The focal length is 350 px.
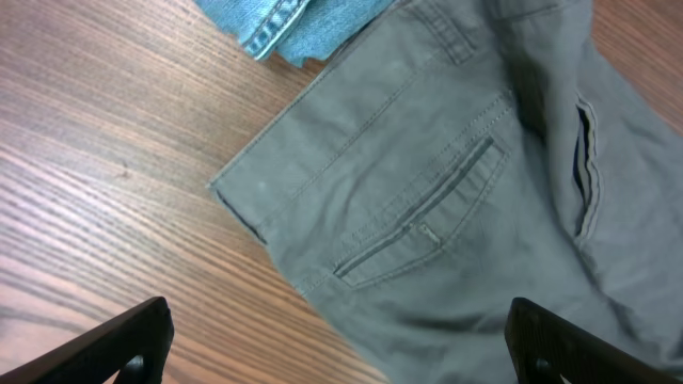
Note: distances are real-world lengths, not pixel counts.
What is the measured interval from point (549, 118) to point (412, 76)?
0.09 meters

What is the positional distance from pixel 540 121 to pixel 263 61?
17.7 centimetres

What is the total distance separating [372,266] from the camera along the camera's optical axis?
244 mm

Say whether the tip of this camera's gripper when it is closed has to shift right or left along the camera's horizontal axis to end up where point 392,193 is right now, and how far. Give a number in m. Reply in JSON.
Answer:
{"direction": "right", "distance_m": 0.034}

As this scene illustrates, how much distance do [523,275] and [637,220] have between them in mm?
91

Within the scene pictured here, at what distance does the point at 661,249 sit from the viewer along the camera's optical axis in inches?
10.25

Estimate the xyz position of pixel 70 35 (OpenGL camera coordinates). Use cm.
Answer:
(-14.5, 8.4, -18.3)

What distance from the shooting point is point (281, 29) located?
0.500 ft

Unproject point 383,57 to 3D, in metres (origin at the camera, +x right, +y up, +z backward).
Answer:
(0.025, 0.080, -0.203)

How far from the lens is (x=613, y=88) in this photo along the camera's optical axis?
22.1cm

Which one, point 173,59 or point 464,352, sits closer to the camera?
point 173,59

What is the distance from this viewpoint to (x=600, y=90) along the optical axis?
8.66 inches

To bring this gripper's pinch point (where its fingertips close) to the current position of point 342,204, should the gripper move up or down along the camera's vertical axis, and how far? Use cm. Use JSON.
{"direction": "up", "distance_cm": 2.6}

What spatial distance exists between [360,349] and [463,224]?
124mm

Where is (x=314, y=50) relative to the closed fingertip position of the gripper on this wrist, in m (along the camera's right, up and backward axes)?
(-0.012, 0.103, -0.073)

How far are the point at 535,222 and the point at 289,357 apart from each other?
0.21 meters

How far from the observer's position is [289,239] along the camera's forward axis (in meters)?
0.23

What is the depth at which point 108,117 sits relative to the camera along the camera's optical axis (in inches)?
7.79

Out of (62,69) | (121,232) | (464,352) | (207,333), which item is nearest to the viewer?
(62,69)

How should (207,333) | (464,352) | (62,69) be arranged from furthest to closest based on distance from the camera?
(464,352) > (207,333) > (62,69)

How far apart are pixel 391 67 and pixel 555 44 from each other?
0.09m

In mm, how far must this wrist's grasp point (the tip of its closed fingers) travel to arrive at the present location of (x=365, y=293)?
161

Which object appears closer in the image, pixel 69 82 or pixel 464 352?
pixel 69 82

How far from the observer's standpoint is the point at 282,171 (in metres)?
0.22

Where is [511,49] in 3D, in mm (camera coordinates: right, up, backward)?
(102, 86, -205)

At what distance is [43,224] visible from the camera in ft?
0.70

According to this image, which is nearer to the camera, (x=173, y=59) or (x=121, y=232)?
(x=173, y=59)
